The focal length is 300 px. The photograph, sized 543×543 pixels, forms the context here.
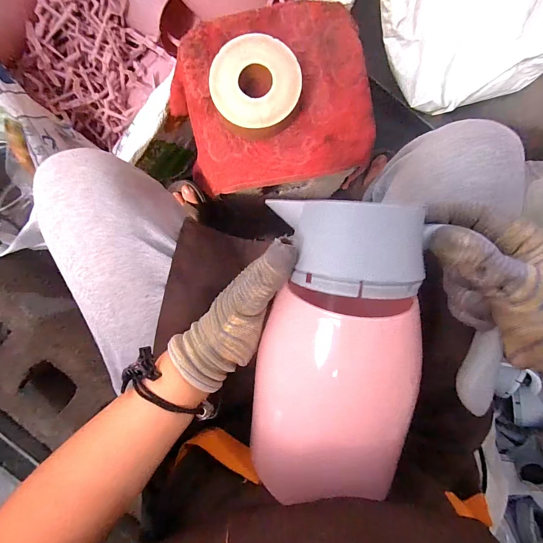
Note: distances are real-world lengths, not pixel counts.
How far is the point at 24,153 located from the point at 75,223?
0.878 ft

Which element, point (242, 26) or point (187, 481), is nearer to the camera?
point (187, 481)

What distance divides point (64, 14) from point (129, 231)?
420mm

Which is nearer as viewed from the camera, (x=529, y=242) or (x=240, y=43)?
(x=529, y=242)

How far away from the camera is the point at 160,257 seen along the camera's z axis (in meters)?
0.302

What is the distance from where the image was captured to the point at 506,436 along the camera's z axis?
616 millimetres

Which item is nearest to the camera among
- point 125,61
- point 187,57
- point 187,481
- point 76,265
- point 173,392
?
point 173,392

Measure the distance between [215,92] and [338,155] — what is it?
15.4 centimetres

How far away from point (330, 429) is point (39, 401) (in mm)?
676

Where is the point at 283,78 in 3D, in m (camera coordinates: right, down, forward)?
(0.013, -0.208, 0.326)

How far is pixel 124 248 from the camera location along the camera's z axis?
11.15 inches

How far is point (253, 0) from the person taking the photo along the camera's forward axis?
0.478 meters

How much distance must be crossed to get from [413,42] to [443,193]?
44.2cm

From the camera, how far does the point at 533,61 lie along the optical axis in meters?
0.534

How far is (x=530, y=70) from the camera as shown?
559mm

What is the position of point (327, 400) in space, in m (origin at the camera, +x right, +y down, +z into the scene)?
(0.044, 0.102, 0.238)

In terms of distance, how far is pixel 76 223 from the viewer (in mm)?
268

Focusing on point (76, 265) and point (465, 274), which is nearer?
point (465, 274)

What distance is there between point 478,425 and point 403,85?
581mm

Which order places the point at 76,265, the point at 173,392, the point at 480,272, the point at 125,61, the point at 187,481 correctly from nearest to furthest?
the point at 480,272, the point at 173,392, the point at 76,265, the point at 187,481, the point at 125,61

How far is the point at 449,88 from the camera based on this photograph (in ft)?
1.993

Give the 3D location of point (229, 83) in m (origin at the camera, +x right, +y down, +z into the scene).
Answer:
(-0.045, -0.203, 0.326)

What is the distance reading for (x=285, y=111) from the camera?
1.075 feet
